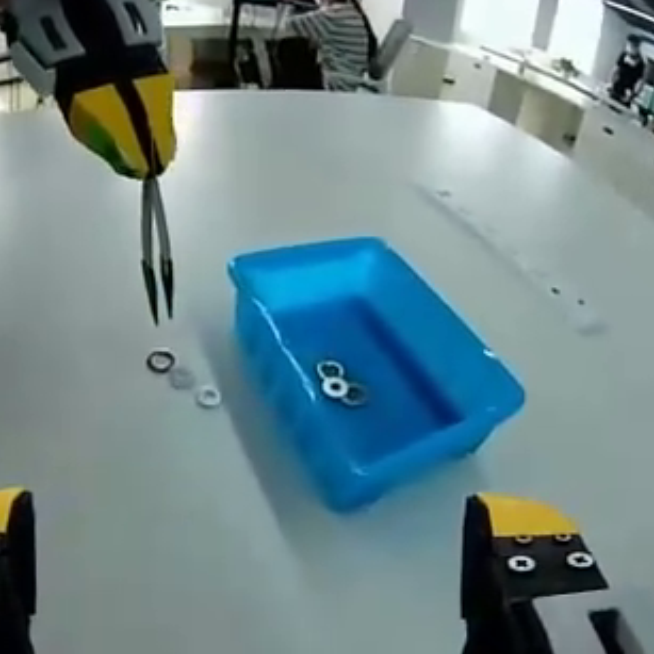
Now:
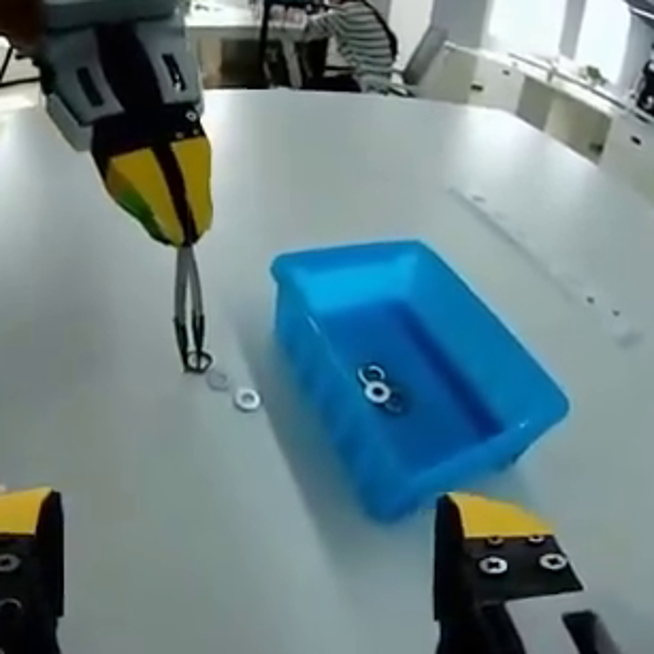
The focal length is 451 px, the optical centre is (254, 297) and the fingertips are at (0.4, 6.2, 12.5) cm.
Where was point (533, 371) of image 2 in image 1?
[489, 363]
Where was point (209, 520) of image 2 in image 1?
[173, 516]
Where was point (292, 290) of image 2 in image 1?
[251, 289]
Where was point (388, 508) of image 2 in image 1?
[346, 499]
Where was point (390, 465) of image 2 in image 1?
[348, 457]
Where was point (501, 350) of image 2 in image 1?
[458, 343]
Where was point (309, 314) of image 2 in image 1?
[268, 312]
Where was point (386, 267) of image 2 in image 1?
[344, 264]
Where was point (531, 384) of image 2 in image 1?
[487, 375]
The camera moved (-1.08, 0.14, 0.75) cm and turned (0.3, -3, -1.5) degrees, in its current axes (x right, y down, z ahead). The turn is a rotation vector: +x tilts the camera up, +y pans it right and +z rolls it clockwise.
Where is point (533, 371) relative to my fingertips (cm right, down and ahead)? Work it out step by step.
Match in image 1: (489, 363)
Lens distortion: too large to triangulate
Depth by eye ~ 22.1 cm
Right of the camera ~ 16.1 cm
Down from the camera ~ 4.3 cm
Offset = (right, down, depth) - fingertips = (16.1, 4.3, 22.1) - (0.4, 6.2, 12.5) = (15.7, -1.9, 9.6) cm
Between the fingers? no
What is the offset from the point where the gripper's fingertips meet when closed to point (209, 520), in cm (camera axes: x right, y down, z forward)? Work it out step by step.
Match in image 1: (173, 516)
Lens distortion: too large to triangulate
Depth by eye ~ 19.8 cm
Right of the camera ~ -2.1 cm
Down from the camera ~ 10.8 cm
Offset = (right, down, depth) - fingertips = (-2.1, 10.8, 19.8) - (0.4, 6.2, 12.5) = (-2.5, 4.6, 7.3) cm
Between the fingers? no
